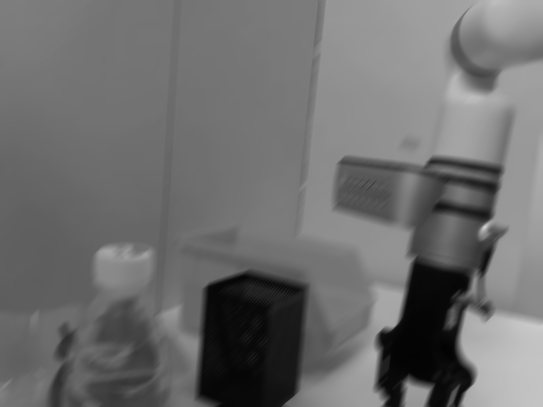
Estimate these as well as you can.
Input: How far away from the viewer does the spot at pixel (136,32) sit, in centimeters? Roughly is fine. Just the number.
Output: 60
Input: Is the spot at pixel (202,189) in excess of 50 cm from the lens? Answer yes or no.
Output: yes
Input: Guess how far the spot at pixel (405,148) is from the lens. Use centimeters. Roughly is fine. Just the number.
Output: 94
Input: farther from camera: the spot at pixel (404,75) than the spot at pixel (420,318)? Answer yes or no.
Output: yes
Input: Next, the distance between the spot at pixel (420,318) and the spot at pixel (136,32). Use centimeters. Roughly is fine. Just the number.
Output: 44
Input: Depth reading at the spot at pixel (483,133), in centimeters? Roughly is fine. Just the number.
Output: 40
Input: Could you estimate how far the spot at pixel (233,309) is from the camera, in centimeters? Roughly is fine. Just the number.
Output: 46
